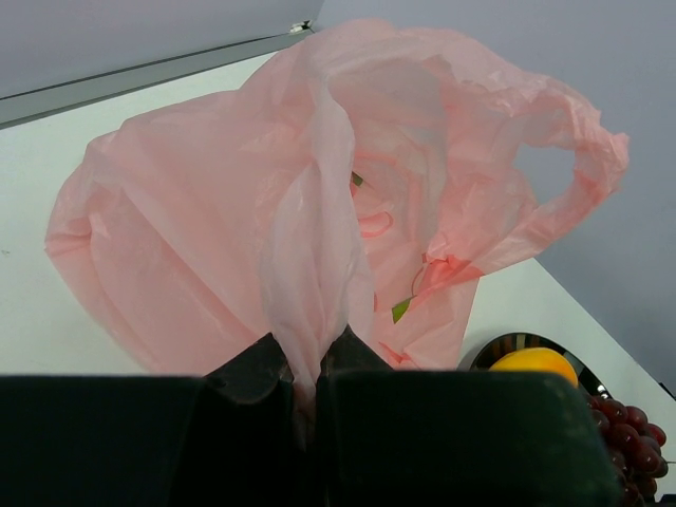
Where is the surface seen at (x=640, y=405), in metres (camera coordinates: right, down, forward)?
(0.360, 0.170, 0.479)

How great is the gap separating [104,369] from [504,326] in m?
0.376

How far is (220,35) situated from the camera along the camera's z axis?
0.459m

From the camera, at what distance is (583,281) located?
55.6cm

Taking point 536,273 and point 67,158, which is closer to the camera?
point 67,158

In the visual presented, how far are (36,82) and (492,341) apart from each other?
0.461 m

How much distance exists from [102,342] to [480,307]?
352mm

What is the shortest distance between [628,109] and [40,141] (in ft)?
1.820

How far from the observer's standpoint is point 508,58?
18.18 inches

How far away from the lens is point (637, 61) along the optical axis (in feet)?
1.324

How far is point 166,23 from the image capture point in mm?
390

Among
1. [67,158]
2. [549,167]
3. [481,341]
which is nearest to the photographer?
[67,158]

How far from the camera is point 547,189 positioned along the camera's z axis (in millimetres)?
518

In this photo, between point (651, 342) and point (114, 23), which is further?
point (651, 342)

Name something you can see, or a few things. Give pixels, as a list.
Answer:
- thin translucent pink plastic bag (264,201)

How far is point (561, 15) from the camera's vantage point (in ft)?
1.367

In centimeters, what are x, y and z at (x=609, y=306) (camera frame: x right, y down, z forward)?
(37.4, 6.3, 55.3)

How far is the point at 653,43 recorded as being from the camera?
39.0cm
